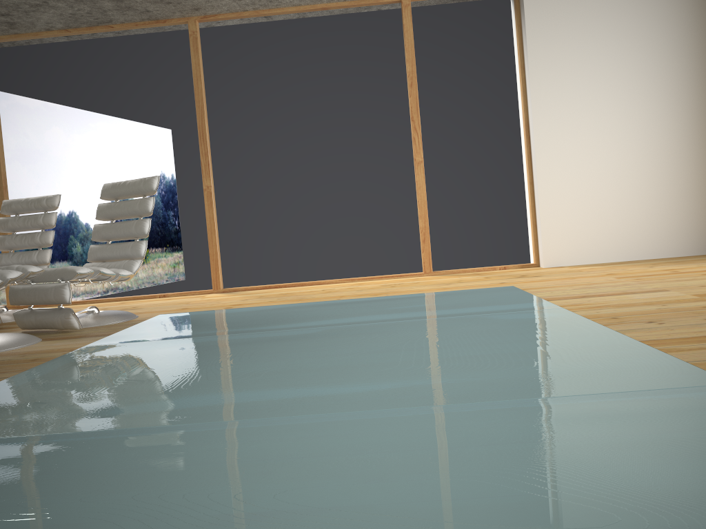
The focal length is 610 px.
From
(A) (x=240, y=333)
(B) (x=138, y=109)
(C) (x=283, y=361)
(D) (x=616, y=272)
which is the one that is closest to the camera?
(C) (x=283, y=361)

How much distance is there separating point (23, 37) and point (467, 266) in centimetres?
443

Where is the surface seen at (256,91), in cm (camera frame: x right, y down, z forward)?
(-86, -136, 539)

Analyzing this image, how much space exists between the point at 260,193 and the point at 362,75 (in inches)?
54.0

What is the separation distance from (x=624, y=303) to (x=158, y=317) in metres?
2.81

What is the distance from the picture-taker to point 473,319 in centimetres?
292

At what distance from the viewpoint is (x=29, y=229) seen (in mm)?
5075

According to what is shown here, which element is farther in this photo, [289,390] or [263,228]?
[263,228]

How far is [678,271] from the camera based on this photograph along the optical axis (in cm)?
413

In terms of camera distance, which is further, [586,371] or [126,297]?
[126,297]

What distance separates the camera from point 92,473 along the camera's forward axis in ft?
4.38

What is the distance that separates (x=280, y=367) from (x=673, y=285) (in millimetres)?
2449

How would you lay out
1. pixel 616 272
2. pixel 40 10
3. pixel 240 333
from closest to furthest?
pixel 240 333 < pixel 616 272 < pixel 40 10

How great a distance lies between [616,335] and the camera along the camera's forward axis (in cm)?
229

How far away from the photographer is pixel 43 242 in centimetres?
494

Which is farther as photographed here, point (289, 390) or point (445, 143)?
point (445, 143)

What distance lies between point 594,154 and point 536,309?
2.64 metres

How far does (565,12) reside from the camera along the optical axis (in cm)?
513

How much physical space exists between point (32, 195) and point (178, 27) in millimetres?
2000

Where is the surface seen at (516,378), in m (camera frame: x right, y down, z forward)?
(0.49, 0.39, 1.81)

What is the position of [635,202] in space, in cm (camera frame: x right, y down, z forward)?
(239, -37, 517)

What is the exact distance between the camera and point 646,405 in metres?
1.47

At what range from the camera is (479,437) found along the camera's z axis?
4.45ft
